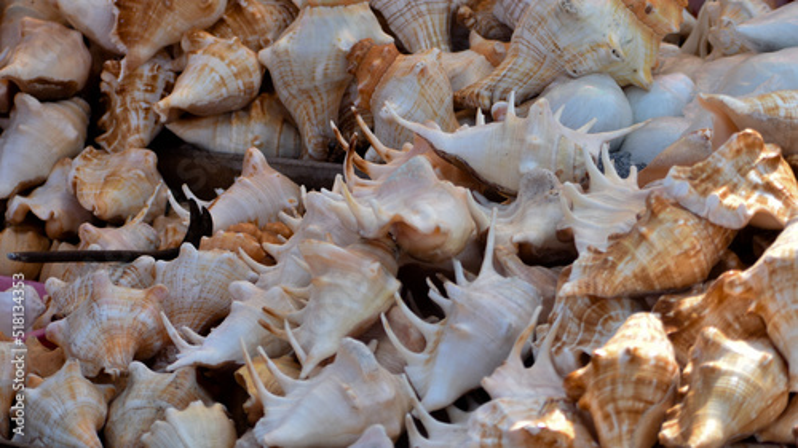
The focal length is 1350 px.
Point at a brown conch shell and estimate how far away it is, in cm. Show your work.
Pixel: (651, 254)
Edge pixels: (559, 290), (733, 230)
Apparent size = sqrt((733 - 559)^2 + (290 - 230)^2) = 184 px
Real size: about 8.9 cm
Depth = focal length * real size / apparent size = 1350 * 8.9 / 184 = 65.3 cm
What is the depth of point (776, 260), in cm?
61.5
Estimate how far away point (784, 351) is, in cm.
60.9
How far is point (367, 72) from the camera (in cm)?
95.8
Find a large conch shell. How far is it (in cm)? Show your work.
Pixel: (514, 147)
Edge pixels: (393, 118), (636, 128)
Apparent size = sqrt((636 - 393)^2 + (128 - 118)^2) = 243 px
Real size: about 14.2 cm
Depth = focal length * real size / apparent size = 1350 * 14.2 / 243 = 78.9 cm
